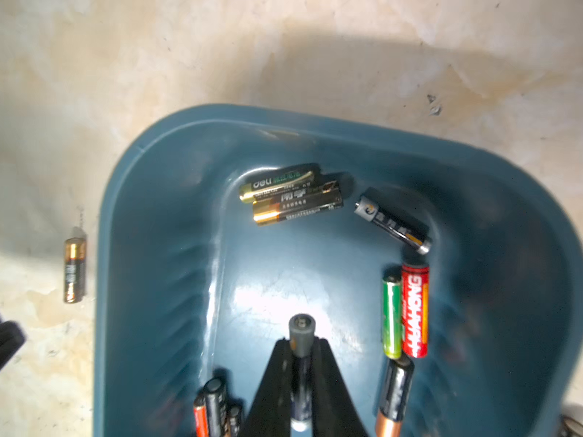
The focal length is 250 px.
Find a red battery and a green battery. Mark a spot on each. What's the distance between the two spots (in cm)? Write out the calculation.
Red battery: pixel (415, 310), depth ≈ 13.0 cm
Green battery: pixel (392, 315), depth ≈ 13.5 cm
Difference across the image ≈ 1.1 cm
Depth difference = 13.5 − 13.0 = 0.5 cm
Total distance = √(difference across the image² + depth difference²) = √(1.1² + 0.5²) = 1.2 cm
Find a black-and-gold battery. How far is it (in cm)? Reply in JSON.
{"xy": [298, 205], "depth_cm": 12.9}
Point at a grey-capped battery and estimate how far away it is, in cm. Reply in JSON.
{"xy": [301, 326], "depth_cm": 8.3}
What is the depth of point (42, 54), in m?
0.153
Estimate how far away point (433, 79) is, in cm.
12.4
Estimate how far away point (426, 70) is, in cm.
12.4
